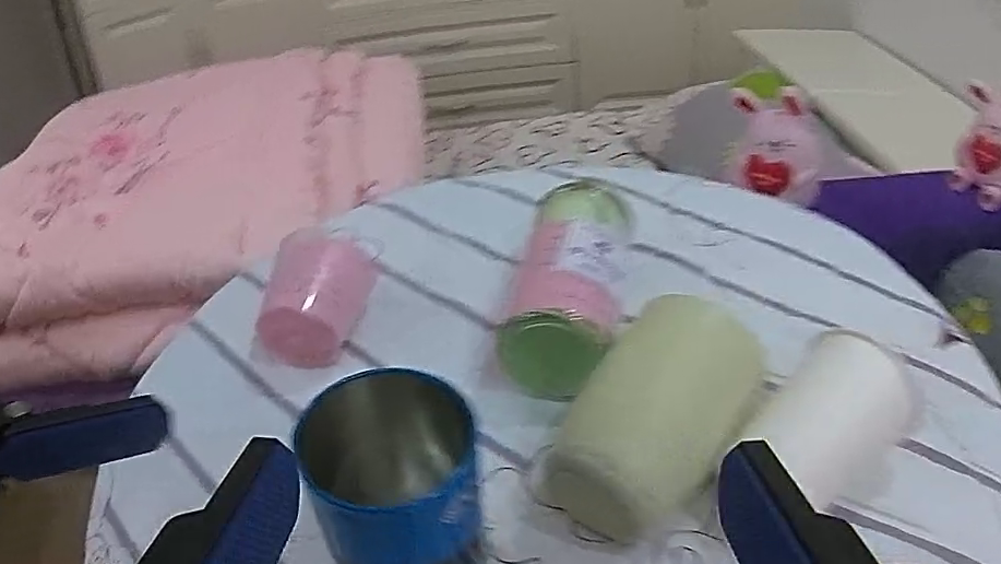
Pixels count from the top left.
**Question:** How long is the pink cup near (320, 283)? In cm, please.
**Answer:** It's about 8.7 cm long.

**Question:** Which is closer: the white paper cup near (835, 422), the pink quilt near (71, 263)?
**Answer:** Should be the white paper cup.

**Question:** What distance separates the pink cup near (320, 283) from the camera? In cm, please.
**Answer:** Roughly 39.8 cm from the viewpoint.

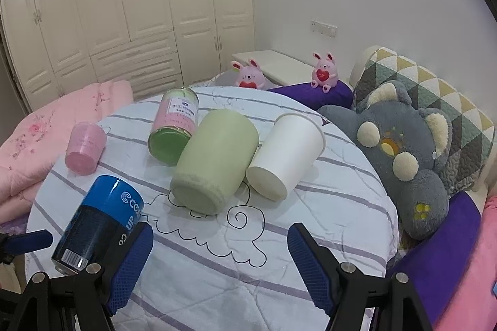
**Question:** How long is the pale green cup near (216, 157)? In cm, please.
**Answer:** It's about 12.0 cm long.

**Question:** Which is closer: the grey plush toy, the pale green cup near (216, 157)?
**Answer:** Should be the pale green cup.

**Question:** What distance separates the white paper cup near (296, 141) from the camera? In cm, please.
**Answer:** Roughly 21.5 cm from the viewpoint.

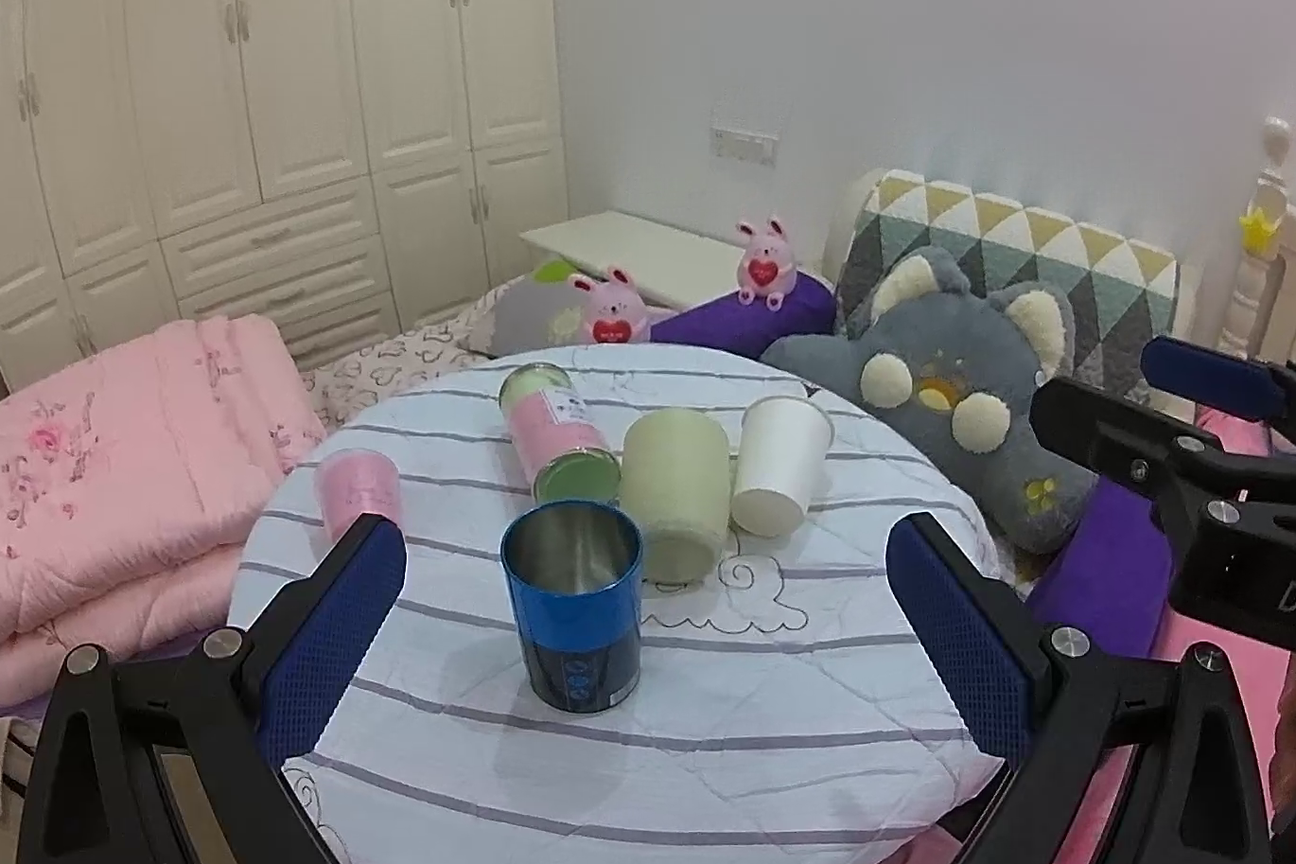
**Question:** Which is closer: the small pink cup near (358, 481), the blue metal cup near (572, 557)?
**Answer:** Should be the blue metal cup.

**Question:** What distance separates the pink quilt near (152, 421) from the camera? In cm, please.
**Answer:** Roughly 80.1 cm from the viewpoint.

